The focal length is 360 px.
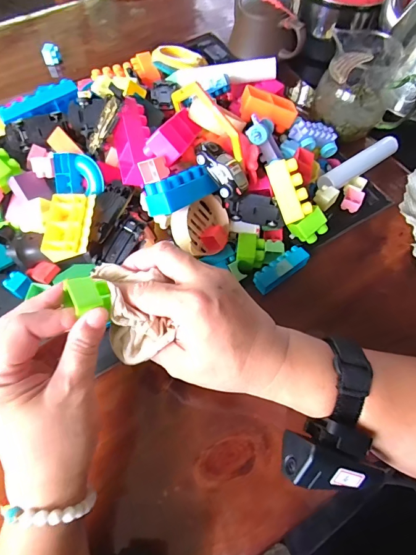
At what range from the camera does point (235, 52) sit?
514 millimetres

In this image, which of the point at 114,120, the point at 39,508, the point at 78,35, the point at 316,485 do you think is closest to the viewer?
the point at 39,508

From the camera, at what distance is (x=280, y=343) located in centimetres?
25.6

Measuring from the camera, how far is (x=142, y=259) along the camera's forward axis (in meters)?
0.279

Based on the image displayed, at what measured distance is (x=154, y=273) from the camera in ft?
0.885

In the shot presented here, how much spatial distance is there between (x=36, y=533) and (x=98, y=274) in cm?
16.8

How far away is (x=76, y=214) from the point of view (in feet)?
1.095

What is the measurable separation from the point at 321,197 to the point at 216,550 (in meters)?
0.338

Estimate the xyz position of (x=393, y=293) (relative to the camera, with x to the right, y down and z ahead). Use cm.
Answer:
(19.4, 1.6, 37.3)

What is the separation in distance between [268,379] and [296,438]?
0.147 feet

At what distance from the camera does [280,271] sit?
35.4 centimetres

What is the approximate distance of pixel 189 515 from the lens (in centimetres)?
27.4

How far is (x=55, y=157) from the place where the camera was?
0.353 meters

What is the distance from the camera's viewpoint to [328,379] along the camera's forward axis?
24.8 centimetres

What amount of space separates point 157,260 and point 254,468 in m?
0.187

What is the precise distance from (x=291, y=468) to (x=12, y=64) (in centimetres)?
64.3

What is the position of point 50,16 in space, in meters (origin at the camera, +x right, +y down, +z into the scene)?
(-0.257, -0.424, 0.581)

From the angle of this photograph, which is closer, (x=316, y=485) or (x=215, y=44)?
(x=316, y=485)

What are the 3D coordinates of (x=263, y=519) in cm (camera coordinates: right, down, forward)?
(4.4, 19.3, 28.4)

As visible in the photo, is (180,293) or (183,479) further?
(183,479)

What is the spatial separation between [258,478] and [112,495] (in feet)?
0.418

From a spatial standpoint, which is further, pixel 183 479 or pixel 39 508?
pixel 183 479

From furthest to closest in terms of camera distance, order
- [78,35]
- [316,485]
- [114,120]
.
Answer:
[78,35], [114,120], [316,485]
